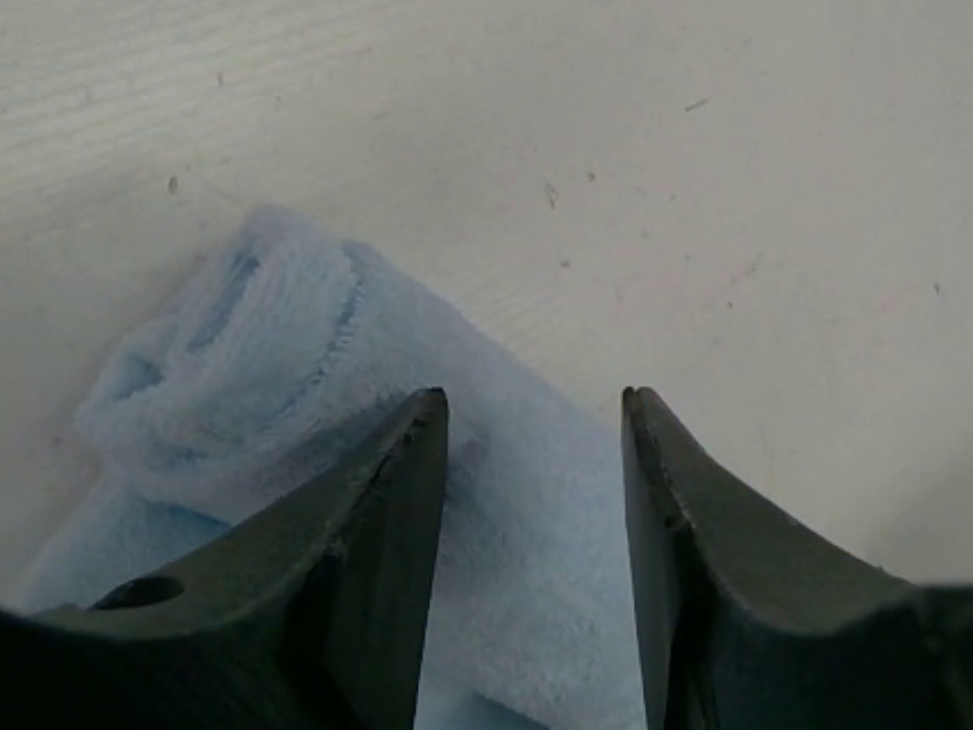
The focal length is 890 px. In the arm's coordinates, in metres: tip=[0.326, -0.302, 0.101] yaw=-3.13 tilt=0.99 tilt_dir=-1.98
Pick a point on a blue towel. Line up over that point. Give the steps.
Blue towel: at (294, 330)
Going straight down, the gripper lands at: (360, 356)
Error right in the image ≈ -0.035 m
Error up in the image ≈ 0.011 m
Image right, in the arm's axes = (cos(yaw), sin(yaw)) = (cos(-3.13), sin(-3.13)) = (-1.000, -0.012)
Image up, in the arm's axes = (-sin(yaw), cos(yaw)) = (0.012, -1.000)
Move = error right × image right + error up × image up = -0.035 × (-1.000, -0.012) + 0.011 × (0.012, -1.000) = (0.035, -0.011) m
Goal = tip + move = (0.326, -0.302) + (0.035, -0.011) = (0.361, -0.313) m
Distance to move = √(0.035² + (-0.011)²) = 0.037 m
Lined up to begin with (within 0.02 m)? 0.037 ≥ 0.02, so no
